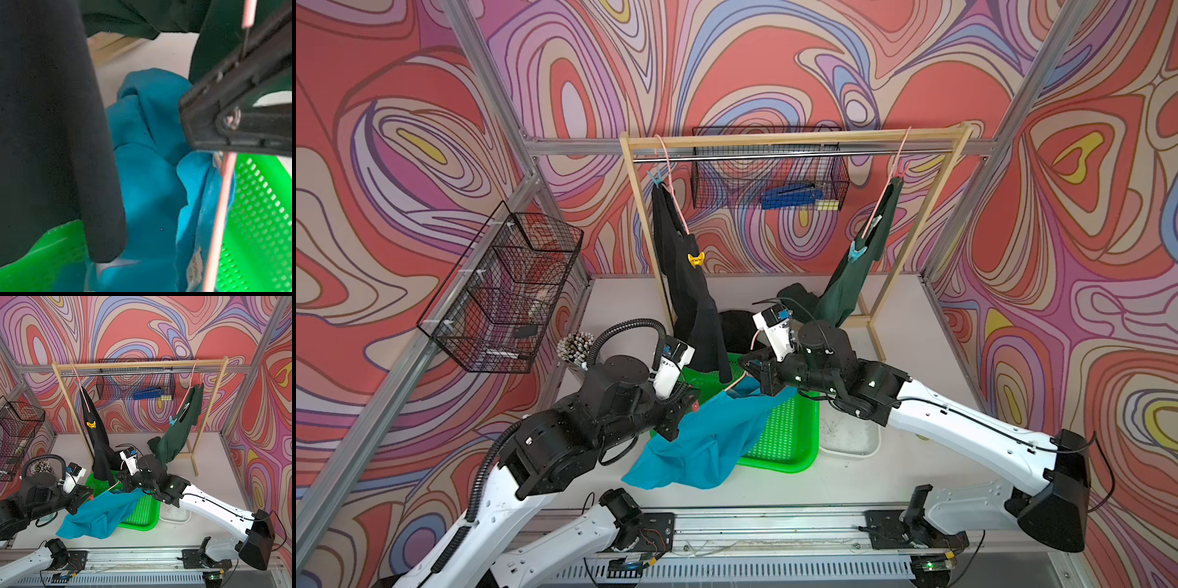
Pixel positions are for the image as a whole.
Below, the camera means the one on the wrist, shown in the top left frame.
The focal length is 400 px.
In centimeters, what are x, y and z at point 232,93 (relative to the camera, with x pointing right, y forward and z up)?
(3.3, 15.5, 1.7)

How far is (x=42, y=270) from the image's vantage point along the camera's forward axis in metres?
0.40

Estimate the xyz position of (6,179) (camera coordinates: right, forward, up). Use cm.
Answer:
(-6.2, 17.9, -1.5)

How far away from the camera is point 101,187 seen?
0.18 m

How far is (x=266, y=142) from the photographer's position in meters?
0.16

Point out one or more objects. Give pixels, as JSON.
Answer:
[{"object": "pink hanger", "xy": [219, 221]}]

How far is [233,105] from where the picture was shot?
0.506 feet

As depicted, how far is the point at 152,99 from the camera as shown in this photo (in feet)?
1.23

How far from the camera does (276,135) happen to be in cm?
15.6

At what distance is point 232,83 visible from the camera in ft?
0.49

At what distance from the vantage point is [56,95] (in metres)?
0.15
